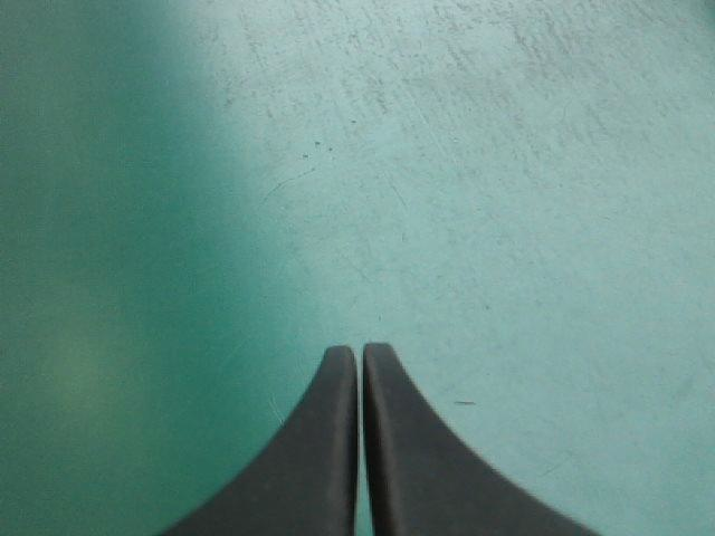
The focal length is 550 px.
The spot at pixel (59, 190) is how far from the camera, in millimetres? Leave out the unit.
360

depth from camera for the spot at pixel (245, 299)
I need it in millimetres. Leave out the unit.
302

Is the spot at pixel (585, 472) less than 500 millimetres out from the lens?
yes

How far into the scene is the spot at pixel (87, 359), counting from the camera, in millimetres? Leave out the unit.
290

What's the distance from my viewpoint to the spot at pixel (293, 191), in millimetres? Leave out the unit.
343

